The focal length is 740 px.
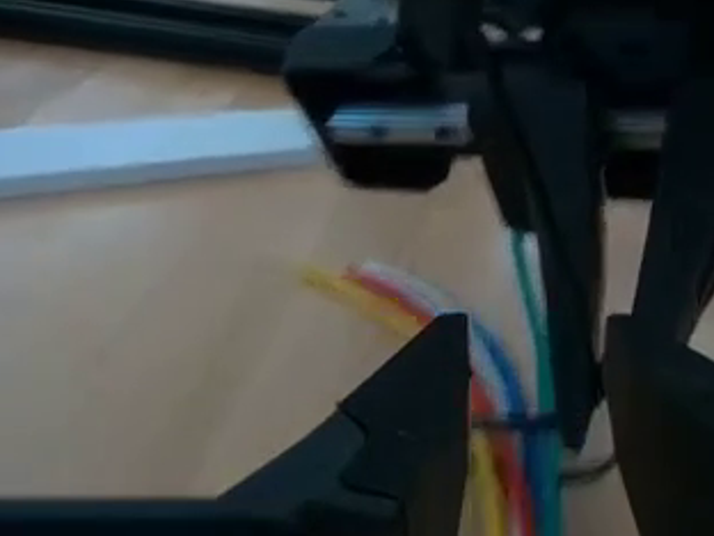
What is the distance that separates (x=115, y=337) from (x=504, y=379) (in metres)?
0.128

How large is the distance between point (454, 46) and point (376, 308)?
0.114 metres

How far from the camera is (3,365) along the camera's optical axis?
0.811ft

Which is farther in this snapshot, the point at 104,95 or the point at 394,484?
the point at 104,95

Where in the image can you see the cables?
(506, 468)

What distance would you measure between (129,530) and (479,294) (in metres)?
0.253

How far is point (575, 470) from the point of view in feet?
0.702

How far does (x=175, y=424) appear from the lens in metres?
0.227

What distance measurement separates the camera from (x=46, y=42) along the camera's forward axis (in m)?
0.489

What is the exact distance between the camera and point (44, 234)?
0.307 metres

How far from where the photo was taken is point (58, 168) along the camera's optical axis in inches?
13.23

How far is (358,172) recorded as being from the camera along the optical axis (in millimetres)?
218

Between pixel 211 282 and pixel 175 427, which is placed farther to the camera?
pixel 211 282

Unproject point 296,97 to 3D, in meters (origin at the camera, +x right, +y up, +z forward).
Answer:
(-0.016, 0.045, 0.199)

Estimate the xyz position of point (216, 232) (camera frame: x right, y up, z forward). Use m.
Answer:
(-0.056, 0.015, 0.313)

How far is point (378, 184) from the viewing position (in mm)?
223

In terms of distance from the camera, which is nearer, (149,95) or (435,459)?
(435,459)

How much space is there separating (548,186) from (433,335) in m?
0.070
